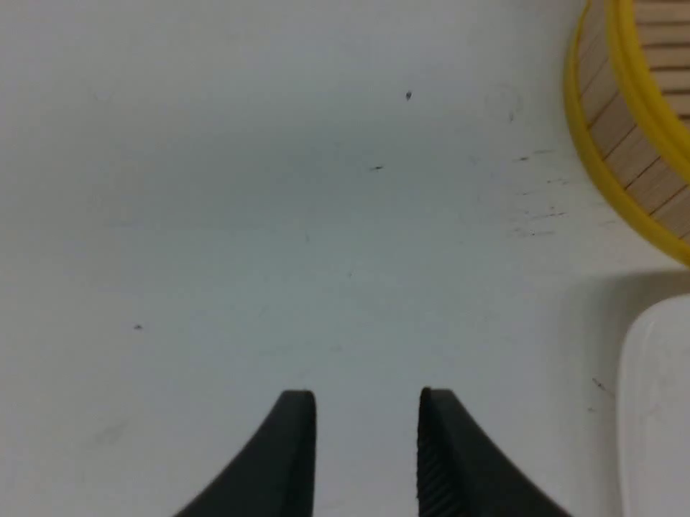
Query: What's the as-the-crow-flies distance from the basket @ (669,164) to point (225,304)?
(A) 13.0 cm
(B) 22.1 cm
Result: B
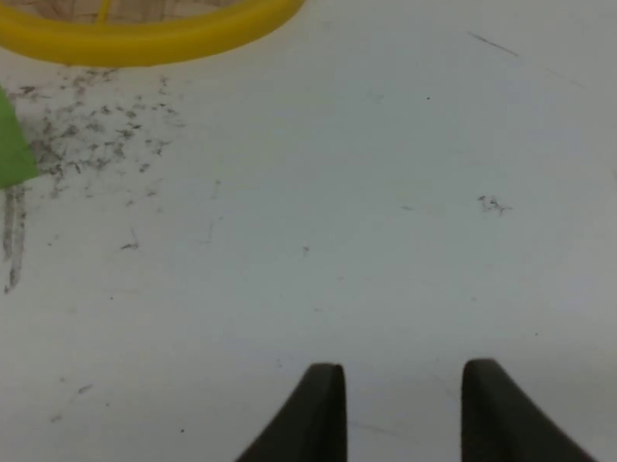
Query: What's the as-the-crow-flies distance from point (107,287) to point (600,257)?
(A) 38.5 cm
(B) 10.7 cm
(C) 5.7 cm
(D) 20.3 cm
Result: D
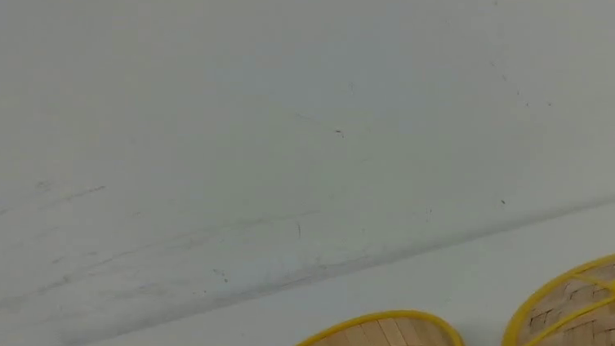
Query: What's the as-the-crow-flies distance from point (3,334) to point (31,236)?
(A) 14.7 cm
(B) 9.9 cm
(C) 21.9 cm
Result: C
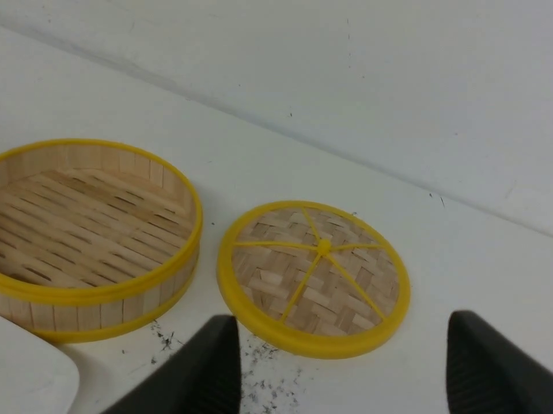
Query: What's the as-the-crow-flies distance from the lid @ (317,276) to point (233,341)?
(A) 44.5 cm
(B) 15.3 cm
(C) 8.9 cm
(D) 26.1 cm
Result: A
